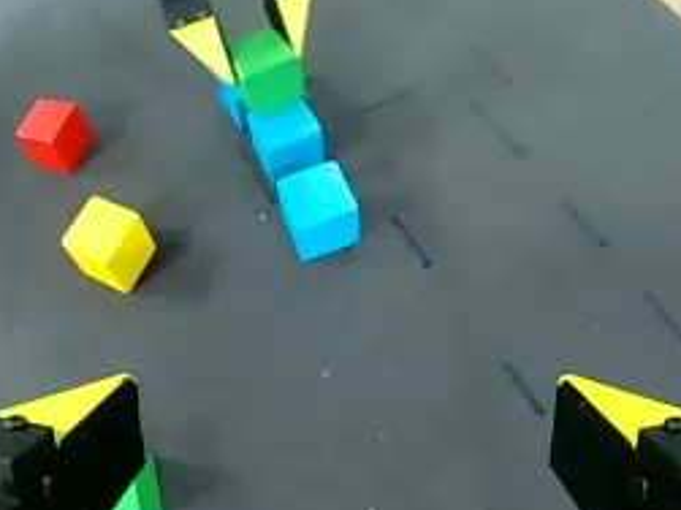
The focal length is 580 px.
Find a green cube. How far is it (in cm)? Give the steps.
Location: (269, 69)
Edges: (259, 34), (279, 110)
Size in the image = sqrt((279 - 259)^2 + (110 - 34)^2) = 79 px
Physical size ≈ 4.0 cm
Depth = focal length * physical size / size in the image = 580 * 4.0 / 79 = 29.4 cm
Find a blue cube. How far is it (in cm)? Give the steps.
Location: (316, 202)
Edges: (305, 169), (335, 250)
Size in the image = sqrt((335 - 305)^2 + (250 - 169)^2) = 86 px
Physical size ≈ 4.0 cm
Depth = focal length * physical size / size in the image = 580 * 4.0 / 86 = 27.0 cm
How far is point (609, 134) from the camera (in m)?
0.32
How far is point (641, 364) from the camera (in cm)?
23.6
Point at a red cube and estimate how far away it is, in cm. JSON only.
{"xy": [58, 136], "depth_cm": 28.6}
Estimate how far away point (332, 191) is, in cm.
25.9
